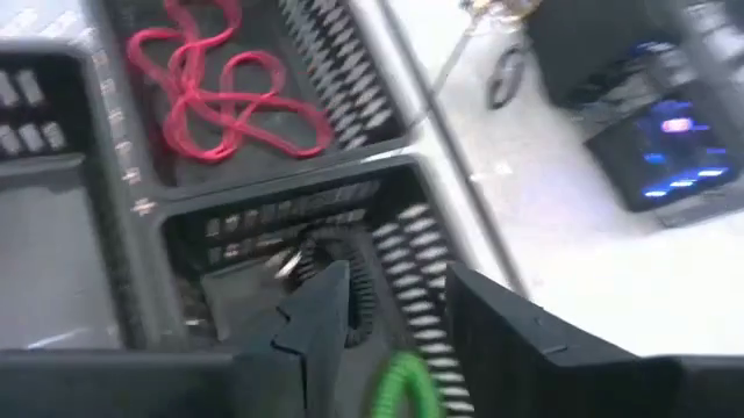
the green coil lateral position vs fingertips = 0.7 centimeters right
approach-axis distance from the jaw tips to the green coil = 4.0 centimeters
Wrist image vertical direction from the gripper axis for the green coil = Down
